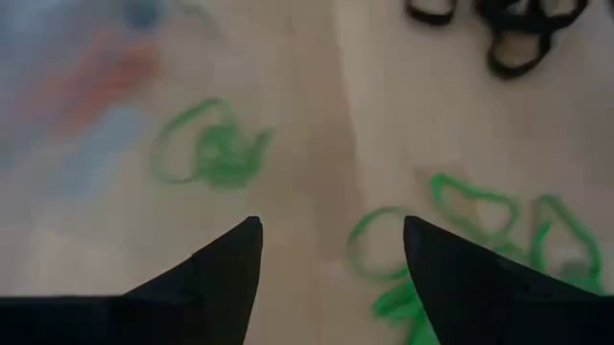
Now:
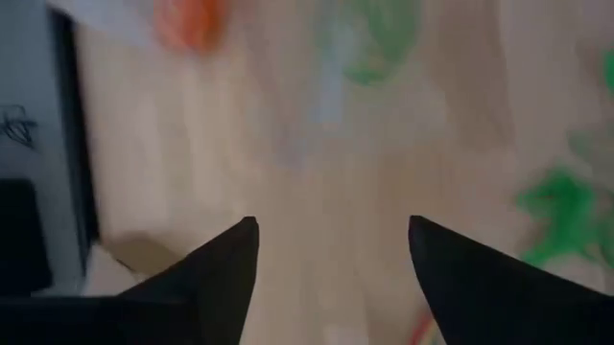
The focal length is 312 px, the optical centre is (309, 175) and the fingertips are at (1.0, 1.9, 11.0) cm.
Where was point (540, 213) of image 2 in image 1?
[396, 326]
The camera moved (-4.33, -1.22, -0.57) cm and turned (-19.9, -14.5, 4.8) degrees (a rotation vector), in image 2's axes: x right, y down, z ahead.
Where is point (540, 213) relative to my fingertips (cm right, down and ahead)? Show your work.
Match in image 1: (396, 326)
Lens distortion: small
Without the rotation = (396, 326) rotated by (19.9, 14.5, -4.8) degrees = (485, 205)
Disparity in x = 485 - 540 = -55 px
Pixels from centre = 485 - 309 = 176 px
Depth = (focal length * move right - pixels from centre * move ahead) / disparity = (312 * (-4.33) - 176 * (-0.57)) / (-55) = (-1350.96 - (-100.32)) / (-55) = -1250.64 / (-55) = 22.7 cm
Right of the camera ~ 17.1 cm
Down from the camera ~ 2.8 cm
Offset = (right, down, depth) - fingertips = (17.1, 2.8, 22.7) - (1.0, 1.9, 11.0) = (16.1, 0.9, 11.7) cm
If I closed now, would that point be between the fingertips? no
